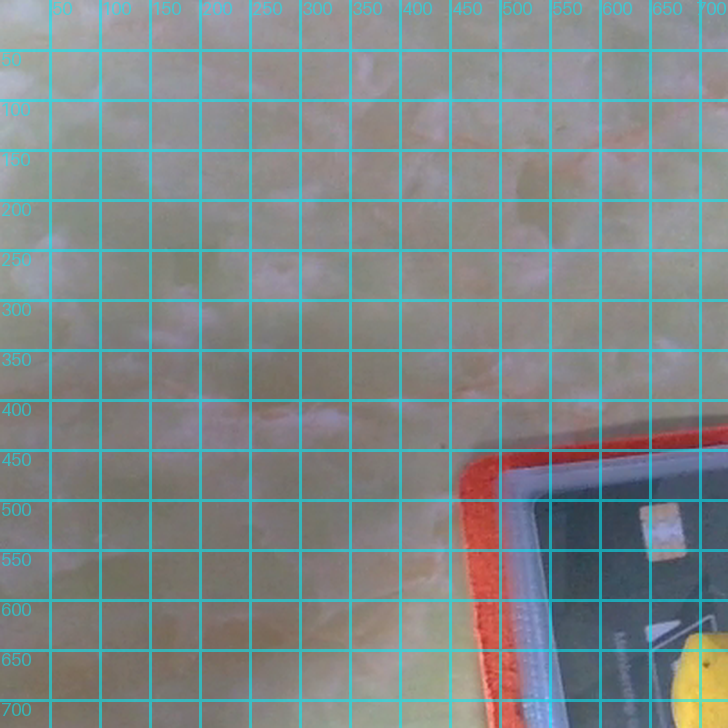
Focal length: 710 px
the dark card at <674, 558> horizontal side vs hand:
right
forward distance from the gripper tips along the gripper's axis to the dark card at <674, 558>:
4 centimeters
